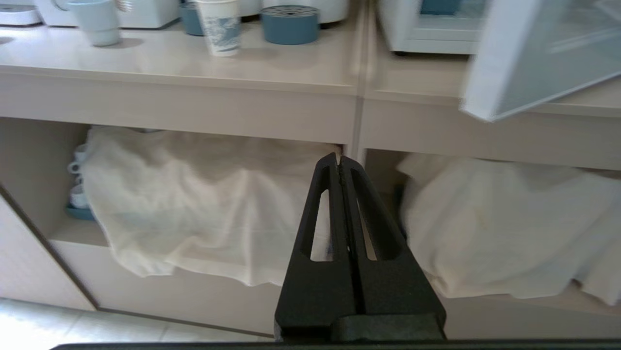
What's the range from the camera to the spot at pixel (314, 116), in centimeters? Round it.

Maybe 51 cm.

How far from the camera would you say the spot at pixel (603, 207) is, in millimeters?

The camera is 633 mm from the spot at pixel (603, 207).

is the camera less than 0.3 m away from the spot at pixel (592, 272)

no

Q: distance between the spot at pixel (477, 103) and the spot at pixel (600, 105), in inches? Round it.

My estimate is 9 in.

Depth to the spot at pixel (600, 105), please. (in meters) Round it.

Close to 0.44 m.

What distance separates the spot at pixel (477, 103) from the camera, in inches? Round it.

The depth is 14 in.

